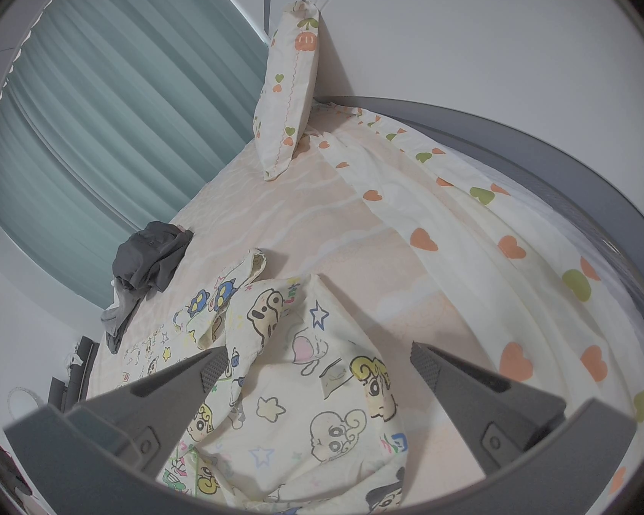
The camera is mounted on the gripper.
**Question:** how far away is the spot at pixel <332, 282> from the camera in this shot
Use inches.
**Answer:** around 6.8 inches

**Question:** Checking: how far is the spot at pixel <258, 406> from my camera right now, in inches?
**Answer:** around 5.1 inches

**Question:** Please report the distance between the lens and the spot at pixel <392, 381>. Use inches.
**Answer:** around 4.3 inches

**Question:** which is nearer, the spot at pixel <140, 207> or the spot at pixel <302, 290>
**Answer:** the spot at pixel <302, 290>

